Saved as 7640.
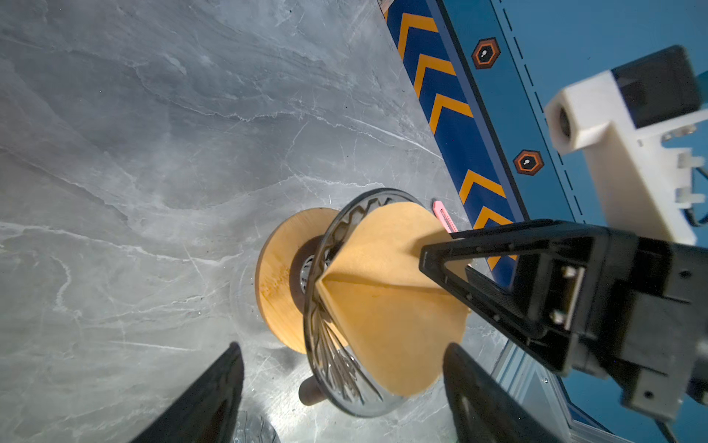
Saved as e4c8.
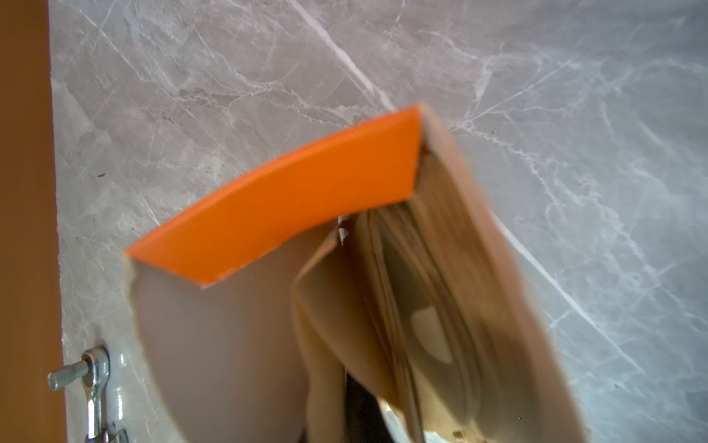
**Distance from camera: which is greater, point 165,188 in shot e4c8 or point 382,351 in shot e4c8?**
Point 165,188 in shot e4c8

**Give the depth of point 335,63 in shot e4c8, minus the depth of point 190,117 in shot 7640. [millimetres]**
-114 millimetres

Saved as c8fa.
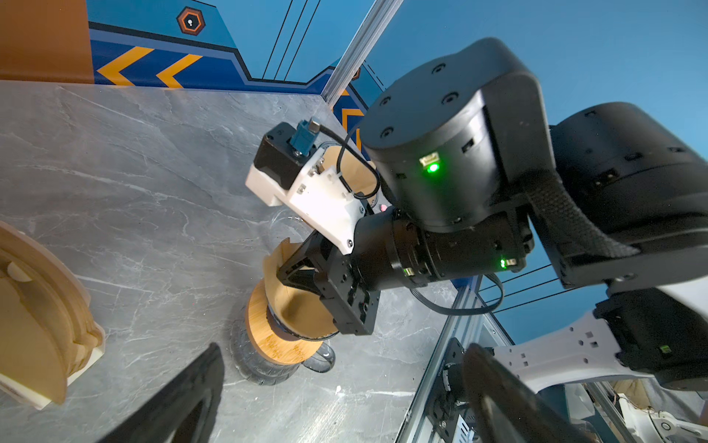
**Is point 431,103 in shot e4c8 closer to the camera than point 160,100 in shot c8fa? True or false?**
True

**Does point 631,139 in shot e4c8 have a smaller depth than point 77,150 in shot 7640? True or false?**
True

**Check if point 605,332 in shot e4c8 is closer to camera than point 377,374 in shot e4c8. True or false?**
False

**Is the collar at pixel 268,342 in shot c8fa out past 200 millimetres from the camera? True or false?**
True

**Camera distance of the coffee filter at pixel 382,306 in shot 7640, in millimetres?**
167 millimetres

